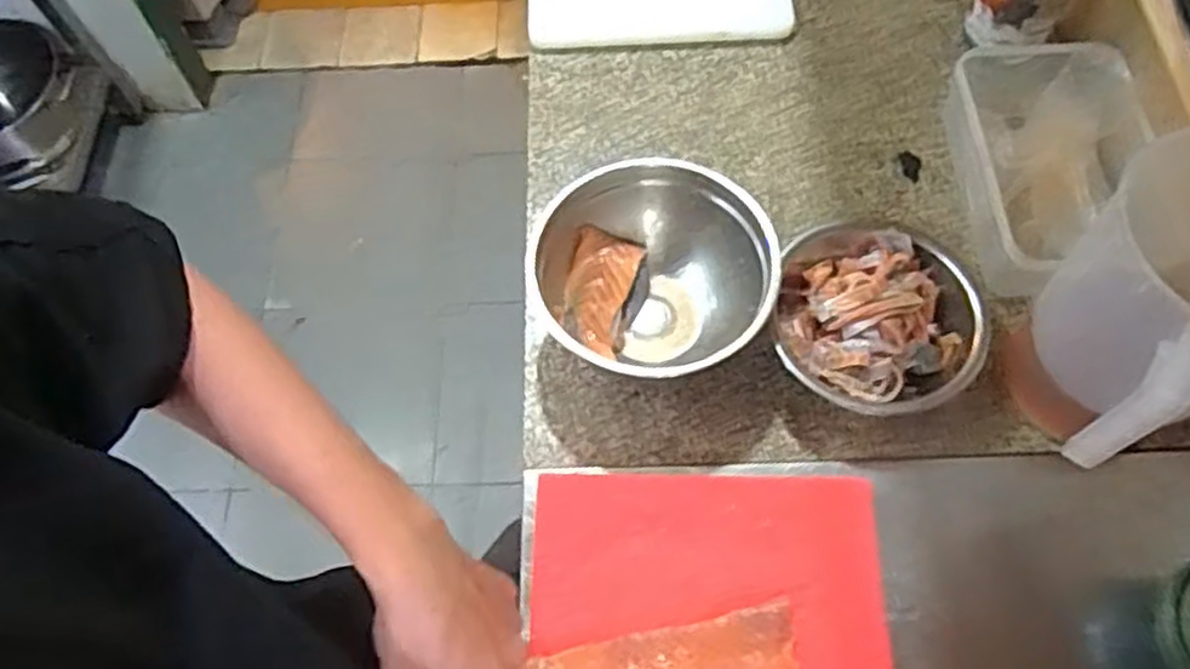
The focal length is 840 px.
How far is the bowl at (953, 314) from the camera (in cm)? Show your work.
Edge pixels: (768, 323), (990, 325)
Physical size: about 19.7 cm
Size in the image = sqrt((990 - 768)^2 + (325 - 323)^2) = 222 px
Distance from the camera = focal length * physical size / size in the image = 840 * 19.7 / 222 = 74.5 cm
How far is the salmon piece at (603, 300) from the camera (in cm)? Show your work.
Edge pixels: (624, 238), (582, 344)
Physical size: about 10.8 cm
Size in the image = sqrt((624 - 582)^2 + (344 - 238)^2) = 114 px
Distance from the camera = focal length * physical size / size in the image = 840 * 10.8 / 114 = 79.6 cm
